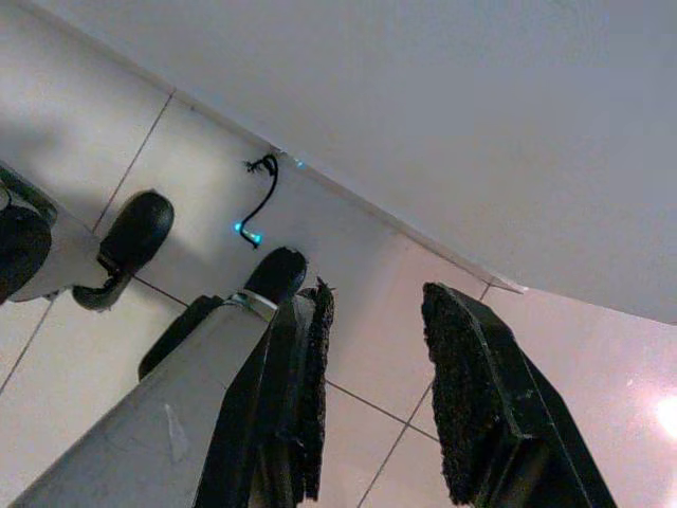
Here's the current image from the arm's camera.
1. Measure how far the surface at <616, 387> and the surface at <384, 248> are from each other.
Roughly 45.5 cm.
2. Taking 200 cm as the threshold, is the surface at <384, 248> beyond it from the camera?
No.
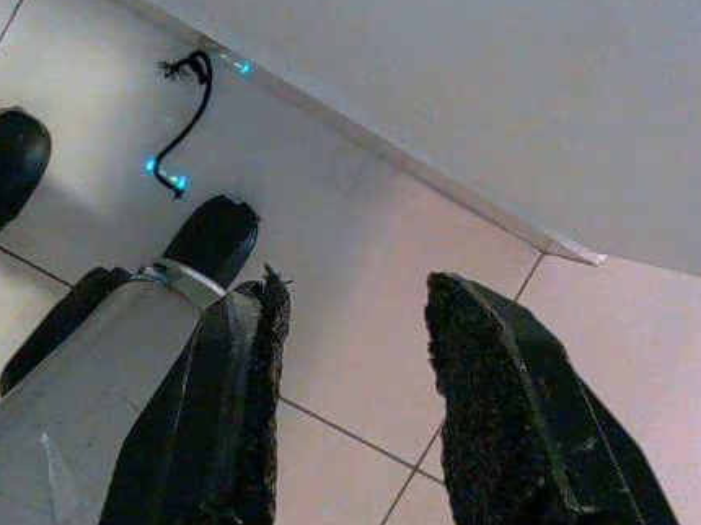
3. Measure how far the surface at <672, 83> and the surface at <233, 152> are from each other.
Roughly 47.0 cm.
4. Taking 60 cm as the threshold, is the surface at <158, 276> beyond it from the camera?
No.
